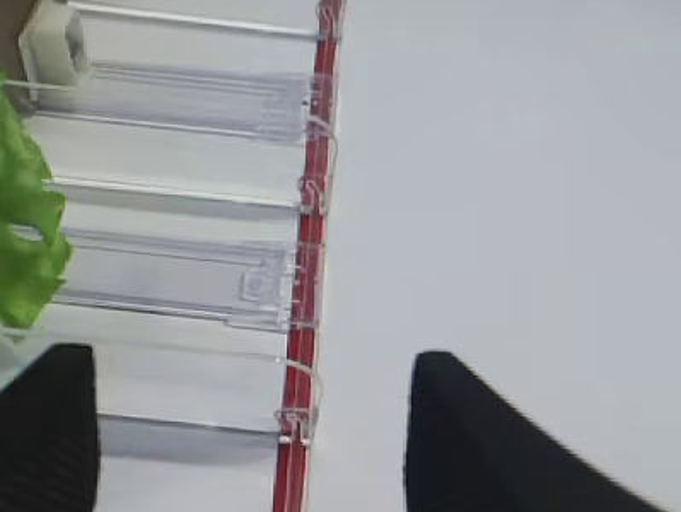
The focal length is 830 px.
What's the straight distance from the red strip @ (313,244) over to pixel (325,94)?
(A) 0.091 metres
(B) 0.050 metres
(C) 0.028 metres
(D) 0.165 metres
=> A
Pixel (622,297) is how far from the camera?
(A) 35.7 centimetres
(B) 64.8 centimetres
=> A
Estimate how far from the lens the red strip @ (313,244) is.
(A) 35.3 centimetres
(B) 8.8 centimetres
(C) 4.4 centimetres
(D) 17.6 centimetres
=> A
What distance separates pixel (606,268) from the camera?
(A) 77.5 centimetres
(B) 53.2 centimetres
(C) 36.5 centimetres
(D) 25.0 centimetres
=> C
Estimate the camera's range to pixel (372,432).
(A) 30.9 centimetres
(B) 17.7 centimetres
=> A
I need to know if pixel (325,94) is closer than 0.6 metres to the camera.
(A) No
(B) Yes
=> B
